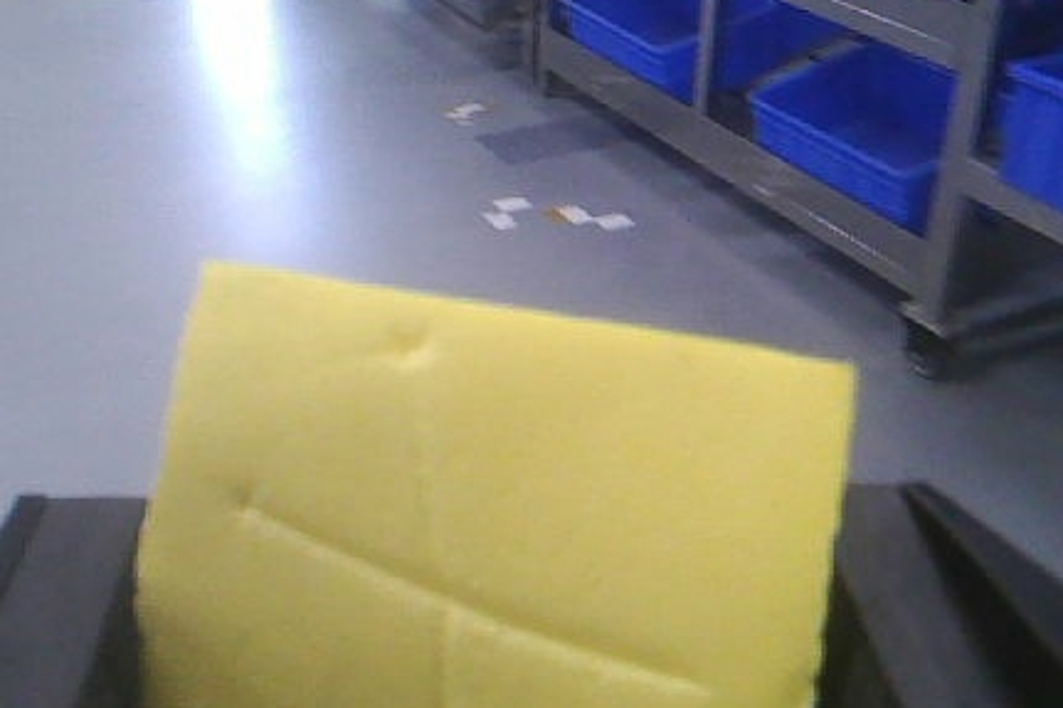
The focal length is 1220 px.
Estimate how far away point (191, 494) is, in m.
0.095
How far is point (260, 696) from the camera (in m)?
0.093
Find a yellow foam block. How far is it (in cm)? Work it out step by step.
Pixel: (487, 563)
Endpoints: (138, 563), (818, 652)
Size in the image = √((818 - 138)² + (652 - 563)²) = 686 px
Real size ≈ 5.2 cm
Distance from the camera = focal length · real size / size in the image = 1220 · 5.2 / 686 = 9.2 cm
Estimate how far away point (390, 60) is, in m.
3.160
